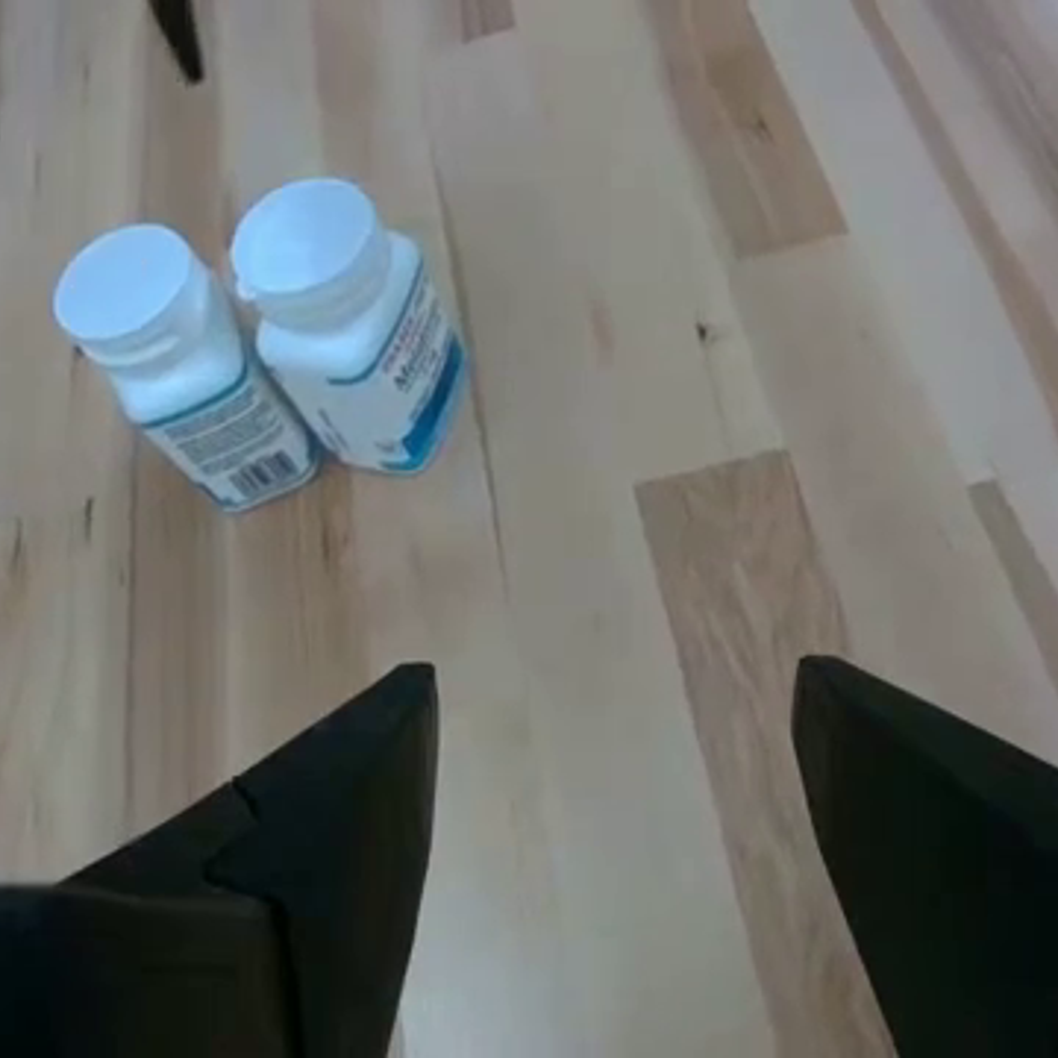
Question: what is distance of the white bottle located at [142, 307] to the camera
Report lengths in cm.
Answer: 24.3

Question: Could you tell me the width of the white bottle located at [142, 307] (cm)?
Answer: 3.9

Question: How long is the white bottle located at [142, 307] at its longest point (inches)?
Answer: 3.5

